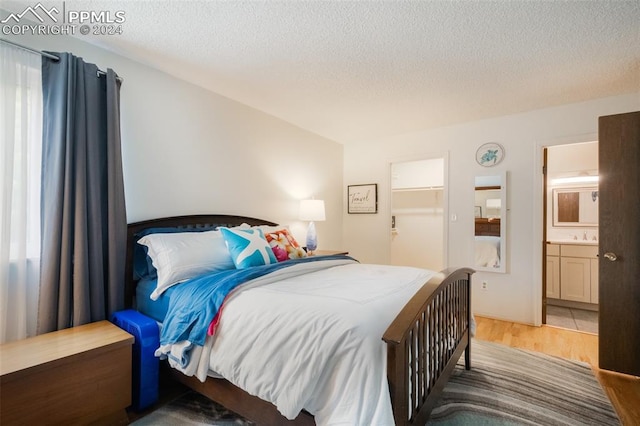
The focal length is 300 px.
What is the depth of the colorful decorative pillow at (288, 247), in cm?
266.4
